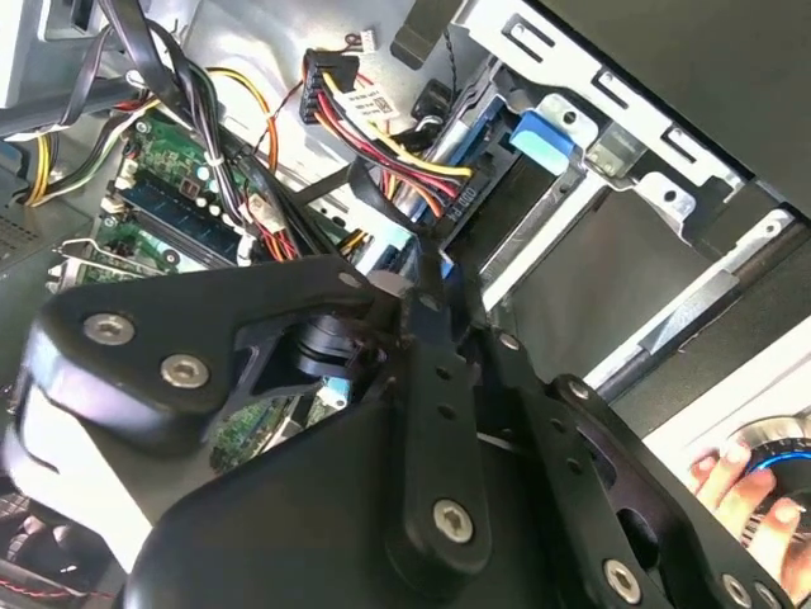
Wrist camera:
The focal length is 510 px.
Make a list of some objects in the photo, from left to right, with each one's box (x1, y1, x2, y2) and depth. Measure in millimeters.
1. multicolored wire bundle: [24, 134, 51, 207], 304 mm
2. multicolored wire bundle: [27, 98, 160, 207], 287 mm
3. green motherboard: [75, 214, 203, 284], 326 mm
4. black RAM slot: [119, 173, 239, 266], 296 mm
5. green motherboard: [125, 112, 247, 204], 298 mm
6. multicolored wire bundle: [208, 67, 280, 171], 274 mm
7. multicolored wire bundle: [253, 218, 298, 263], 269 mm
8. black cable connector: [299, 49, 360, 124], 155 mm
9. multicolored wire bundle: [316, 72, 473, 217], 147 mm
10. blue plastic latch: [509, 112, 574, 175], 131 mm

